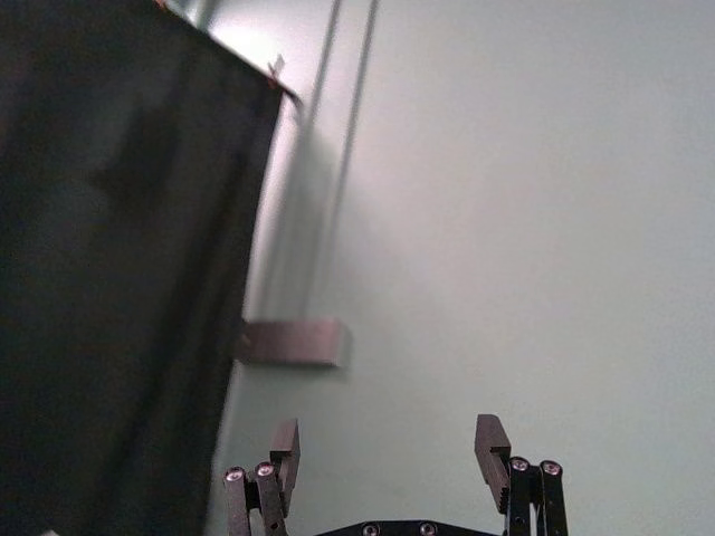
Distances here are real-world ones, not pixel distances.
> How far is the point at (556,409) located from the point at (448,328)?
Approximately 8.0 inches.
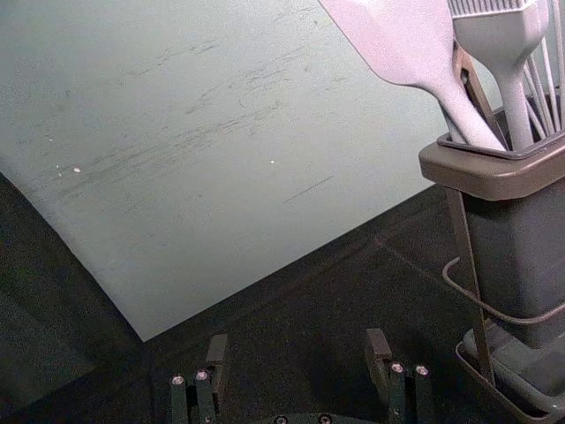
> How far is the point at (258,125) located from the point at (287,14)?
Approximately 8.3 inches.
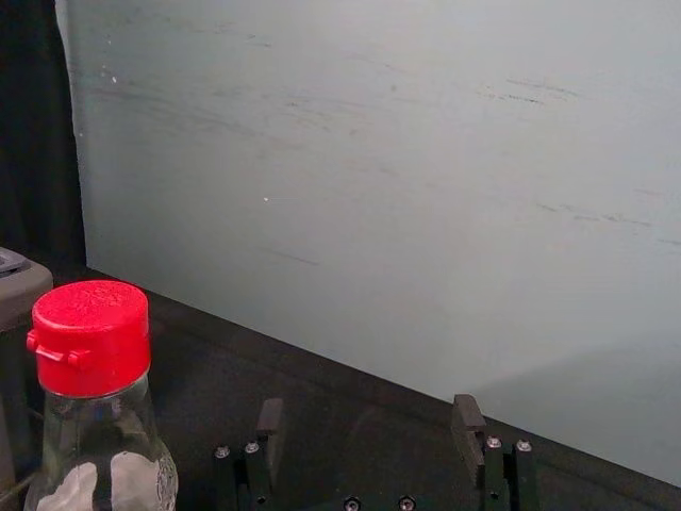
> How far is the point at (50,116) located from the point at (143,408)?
Approximately 33.1 inches.
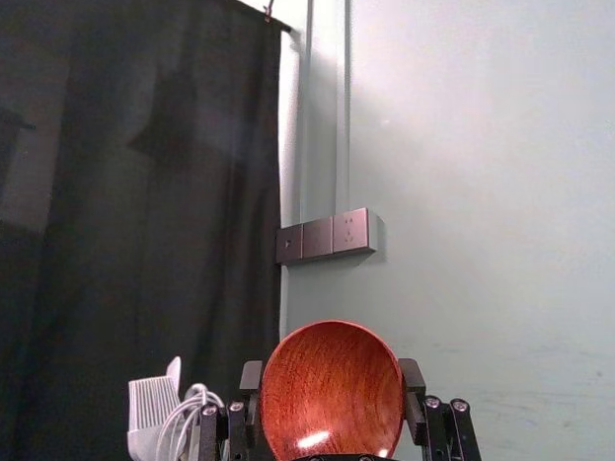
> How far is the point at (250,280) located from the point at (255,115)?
Approximately 17.8 inches.
